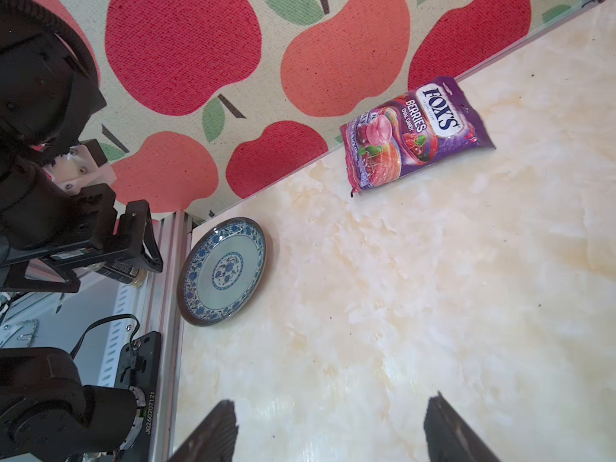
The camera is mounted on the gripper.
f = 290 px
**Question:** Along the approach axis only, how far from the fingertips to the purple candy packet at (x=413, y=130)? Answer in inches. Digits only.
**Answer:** 12

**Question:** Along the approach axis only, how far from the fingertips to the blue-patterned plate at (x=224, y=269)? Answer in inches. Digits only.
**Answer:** 12

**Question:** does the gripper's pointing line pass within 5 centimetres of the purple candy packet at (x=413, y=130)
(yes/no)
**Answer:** no

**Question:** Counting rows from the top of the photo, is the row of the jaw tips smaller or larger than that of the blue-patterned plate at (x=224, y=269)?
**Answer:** larger

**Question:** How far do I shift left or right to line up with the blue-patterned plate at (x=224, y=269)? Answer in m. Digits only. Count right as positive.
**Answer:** -0.15

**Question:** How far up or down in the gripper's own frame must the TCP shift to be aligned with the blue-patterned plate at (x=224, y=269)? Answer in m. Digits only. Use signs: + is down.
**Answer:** 0.12

